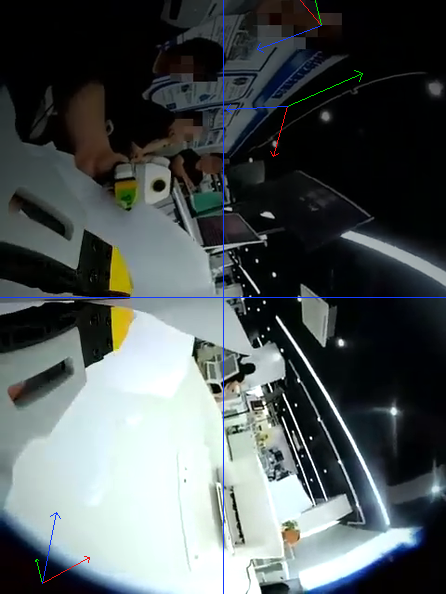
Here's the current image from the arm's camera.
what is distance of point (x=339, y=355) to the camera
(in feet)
approximately 10.1ft

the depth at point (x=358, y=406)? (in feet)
approximately 8.3ft

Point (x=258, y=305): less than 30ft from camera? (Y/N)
Y

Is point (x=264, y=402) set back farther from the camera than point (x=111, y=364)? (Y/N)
Y

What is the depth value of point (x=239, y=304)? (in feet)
approximately 16.9ft

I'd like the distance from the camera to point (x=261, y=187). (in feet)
approximately 3.1ft

